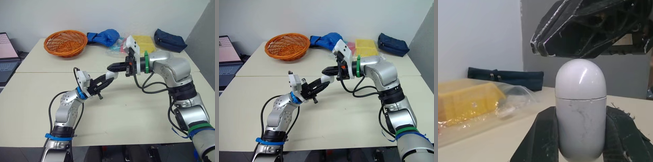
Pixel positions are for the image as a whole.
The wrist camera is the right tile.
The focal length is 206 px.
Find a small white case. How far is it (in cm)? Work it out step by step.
Location: (580, 100)
Opposite edges: (556, 111), (606, 111)
Size in pixels = 606 − 556 = 50 px
Real size ≈ 2.0 cm
Depth = focal length × real size / size in pixels = 206 × 2.0 / 50 = 8.2 cm
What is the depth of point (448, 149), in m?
0.363
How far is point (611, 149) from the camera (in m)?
0.072
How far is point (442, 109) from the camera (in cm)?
45.1
